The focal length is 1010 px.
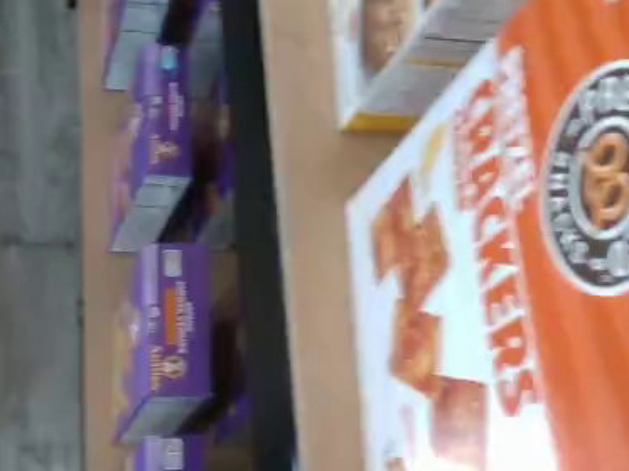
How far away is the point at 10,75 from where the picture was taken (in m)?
1.200

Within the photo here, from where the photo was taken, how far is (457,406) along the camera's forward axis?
1.037 ft

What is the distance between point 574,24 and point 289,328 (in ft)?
0.595

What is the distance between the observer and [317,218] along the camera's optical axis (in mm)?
421

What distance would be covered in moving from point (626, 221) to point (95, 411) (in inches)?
33.26

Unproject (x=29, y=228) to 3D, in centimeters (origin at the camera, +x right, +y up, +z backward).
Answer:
(-32.3, 0.8, -113.5)

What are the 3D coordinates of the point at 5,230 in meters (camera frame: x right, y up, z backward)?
(-0.347, 0.006, -1.125)

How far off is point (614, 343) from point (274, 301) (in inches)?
8.25

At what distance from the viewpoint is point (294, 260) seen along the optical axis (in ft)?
1.342

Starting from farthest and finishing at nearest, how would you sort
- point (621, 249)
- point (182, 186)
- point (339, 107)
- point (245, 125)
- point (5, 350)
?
point (5, 350), point (182, 186), point (245, 125), point (339, 107), point (621, 249)

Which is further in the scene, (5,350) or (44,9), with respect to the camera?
(44,9)

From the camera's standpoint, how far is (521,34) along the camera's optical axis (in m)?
0.296

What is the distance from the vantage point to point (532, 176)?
0.925 feet

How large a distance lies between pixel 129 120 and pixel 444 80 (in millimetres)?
659

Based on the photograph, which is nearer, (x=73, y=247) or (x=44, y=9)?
(x=73, y=247)

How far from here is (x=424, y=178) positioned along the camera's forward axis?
35.1 centimetres

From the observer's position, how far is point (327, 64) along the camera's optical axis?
0.453 m

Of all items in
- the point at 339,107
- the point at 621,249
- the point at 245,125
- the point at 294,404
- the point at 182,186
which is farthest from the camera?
the point at 182,186

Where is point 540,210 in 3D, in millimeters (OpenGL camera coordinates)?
(60, 7, -277)

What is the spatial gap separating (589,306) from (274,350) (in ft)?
0.647

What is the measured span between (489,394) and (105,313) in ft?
2.635

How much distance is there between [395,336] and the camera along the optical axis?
36.2 cm

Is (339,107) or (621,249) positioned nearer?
(621,249)
